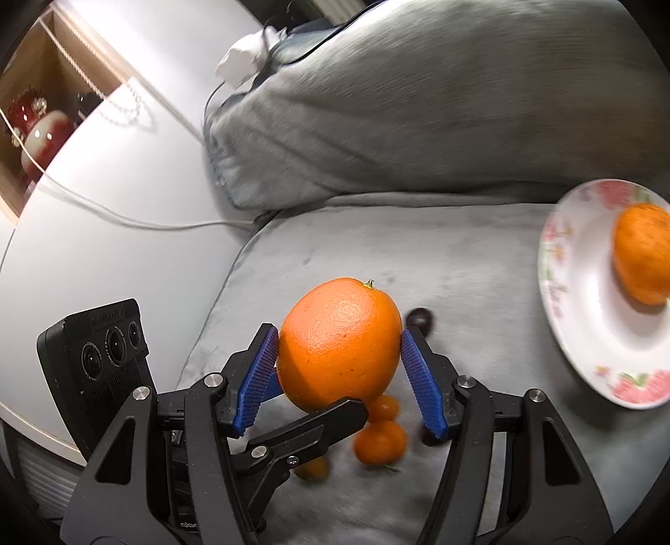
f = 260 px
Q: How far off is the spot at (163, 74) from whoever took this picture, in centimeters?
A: The depth is 27.1 centimeters.
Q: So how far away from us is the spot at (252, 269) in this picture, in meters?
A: The depth is 0.388 meters.
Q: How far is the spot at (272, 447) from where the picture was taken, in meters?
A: The depth is 0.081 meters.
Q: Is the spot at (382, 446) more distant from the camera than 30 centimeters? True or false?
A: False.
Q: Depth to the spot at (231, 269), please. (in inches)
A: 16.9 inches, roughly.
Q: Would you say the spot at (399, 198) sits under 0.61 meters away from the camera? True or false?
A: True.
